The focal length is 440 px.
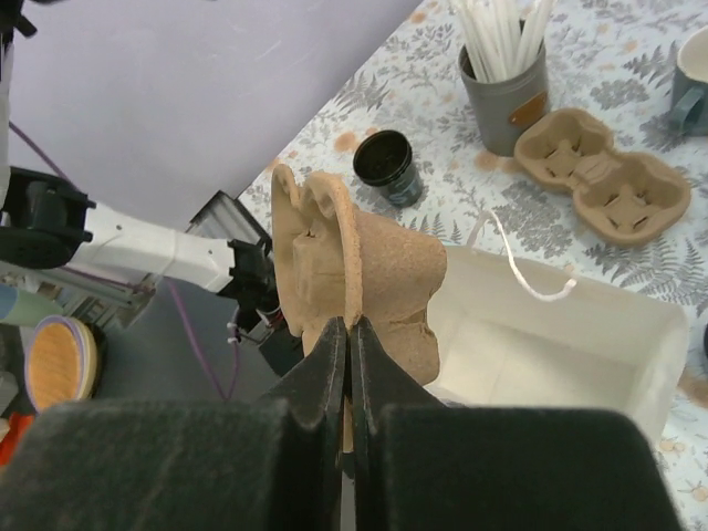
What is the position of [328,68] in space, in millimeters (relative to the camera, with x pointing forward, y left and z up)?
(889, 54, 416)

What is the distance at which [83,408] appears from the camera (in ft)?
0.111

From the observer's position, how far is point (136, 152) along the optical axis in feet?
2.533

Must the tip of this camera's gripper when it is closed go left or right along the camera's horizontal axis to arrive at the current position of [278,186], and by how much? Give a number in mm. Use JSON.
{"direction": "left", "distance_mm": 37}

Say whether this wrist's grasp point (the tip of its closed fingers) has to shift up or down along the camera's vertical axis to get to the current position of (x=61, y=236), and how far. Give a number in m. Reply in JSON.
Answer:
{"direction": "up", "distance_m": 0.055}

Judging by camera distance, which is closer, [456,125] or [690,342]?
[690,342]

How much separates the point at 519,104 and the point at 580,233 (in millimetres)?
188

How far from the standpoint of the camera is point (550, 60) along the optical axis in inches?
27.12

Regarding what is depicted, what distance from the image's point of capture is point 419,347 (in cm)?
18.0

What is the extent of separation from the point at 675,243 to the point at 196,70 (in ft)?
2.512

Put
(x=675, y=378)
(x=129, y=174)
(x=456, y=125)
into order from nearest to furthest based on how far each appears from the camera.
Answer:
(x=675, y=378) → (x=456, y=125) → (x=129, y=174)

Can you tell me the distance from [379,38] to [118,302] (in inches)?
31.06

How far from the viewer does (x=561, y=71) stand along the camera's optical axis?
67.3cm

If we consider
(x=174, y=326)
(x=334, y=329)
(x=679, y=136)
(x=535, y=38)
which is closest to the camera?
(x=334, y=329)

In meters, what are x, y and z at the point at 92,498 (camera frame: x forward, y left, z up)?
(0.030, 0.018, -0.016)

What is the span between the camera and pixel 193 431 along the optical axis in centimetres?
3.3

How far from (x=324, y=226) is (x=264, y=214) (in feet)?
2.247

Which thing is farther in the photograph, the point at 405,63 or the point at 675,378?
the point at 405,63

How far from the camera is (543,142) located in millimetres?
596

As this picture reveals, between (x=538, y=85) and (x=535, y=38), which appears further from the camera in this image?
(x=538, y=85)

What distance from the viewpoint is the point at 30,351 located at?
2.895ft

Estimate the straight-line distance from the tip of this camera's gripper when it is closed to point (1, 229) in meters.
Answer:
0.433

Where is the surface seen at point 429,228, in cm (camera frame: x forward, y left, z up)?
(67.4, -11.7, 6.5)

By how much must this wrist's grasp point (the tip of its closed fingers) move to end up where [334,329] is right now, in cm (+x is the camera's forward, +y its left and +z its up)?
(-2.1, 0.4, 0.2)

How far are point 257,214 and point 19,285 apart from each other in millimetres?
708

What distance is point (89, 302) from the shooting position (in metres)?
0.983

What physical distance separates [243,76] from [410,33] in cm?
34.1
